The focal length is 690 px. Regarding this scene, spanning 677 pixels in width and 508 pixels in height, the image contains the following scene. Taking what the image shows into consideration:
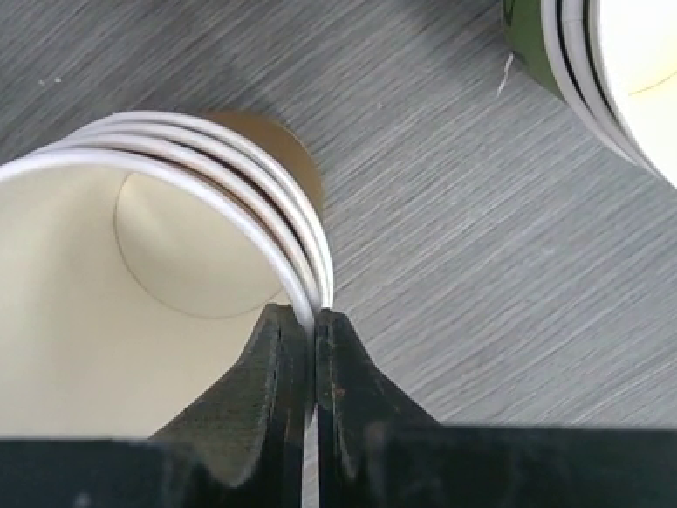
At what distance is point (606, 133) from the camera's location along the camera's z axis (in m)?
0.16

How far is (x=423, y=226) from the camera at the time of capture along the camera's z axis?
0.928 feet

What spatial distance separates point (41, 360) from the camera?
176 mm

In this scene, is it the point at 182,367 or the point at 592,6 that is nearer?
the point at 592,6

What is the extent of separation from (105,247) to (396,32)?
0.443 ft

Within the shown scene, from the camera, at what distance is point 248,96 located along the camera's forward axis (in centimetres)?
26.7

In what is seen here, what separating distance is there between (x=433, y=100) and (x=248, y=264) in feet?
0.36

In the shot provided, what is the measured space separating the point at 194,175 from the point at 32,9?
173 mm

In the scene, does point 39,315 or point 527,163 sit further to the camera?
point 527,163

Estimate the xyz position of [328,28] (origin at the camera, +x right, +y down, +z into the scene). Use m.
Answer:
(-0.004, -0.086, 0.259)

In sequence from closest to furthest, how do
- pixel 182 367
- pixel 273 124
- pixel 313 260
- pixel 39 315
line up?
pixel 313 260 → pixel 39 315 → pixel 182 367 → pixel 273 124

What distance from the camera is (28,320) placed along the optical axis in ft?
0.58

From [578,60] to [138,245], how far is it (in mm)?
136

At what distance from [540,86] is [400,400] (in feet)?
0.67

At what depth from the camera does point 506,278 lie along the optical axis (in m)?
0.29

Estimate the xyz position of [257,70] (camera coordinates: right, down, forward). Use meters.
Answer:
(-0.032, -0.071, 0.264)

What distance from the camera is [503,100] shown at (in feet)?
0.88

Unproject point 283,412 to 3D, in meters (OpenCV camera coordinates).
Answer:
(-0.007, 0.021, 0.091)

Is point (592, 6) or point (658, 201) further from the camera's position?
point (658, 201)

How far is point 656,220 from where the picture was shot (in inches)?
11.07

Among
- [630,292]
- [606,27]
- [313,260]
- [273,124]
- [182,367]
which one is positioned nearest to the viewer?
[606,27]

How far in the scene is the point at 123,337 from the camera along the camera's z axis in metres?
0.20

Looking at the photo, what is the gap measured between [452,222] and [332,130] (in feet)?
0.20
